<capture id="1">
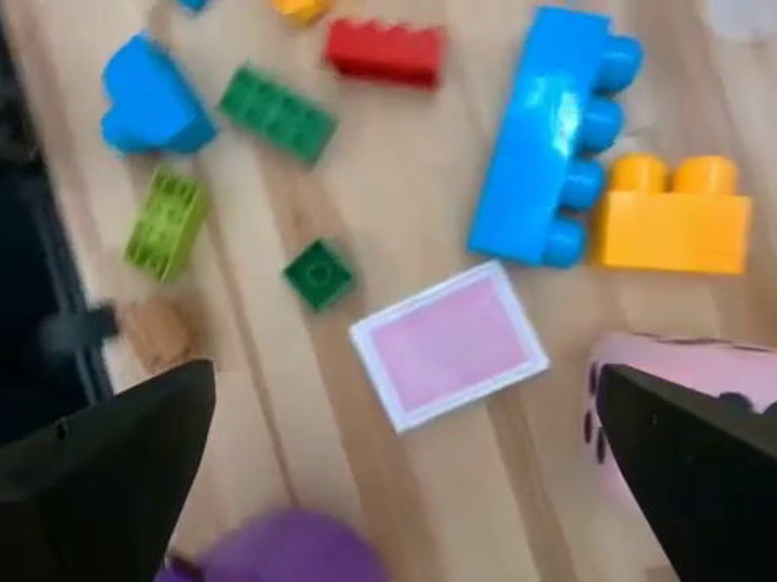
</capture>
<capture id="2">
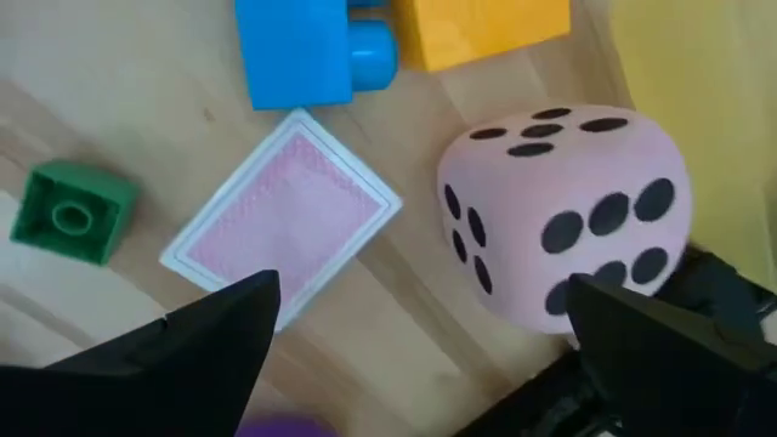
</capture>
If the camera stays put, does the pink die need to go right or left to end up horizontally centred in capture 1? left
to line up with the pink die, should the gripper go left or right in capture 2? right
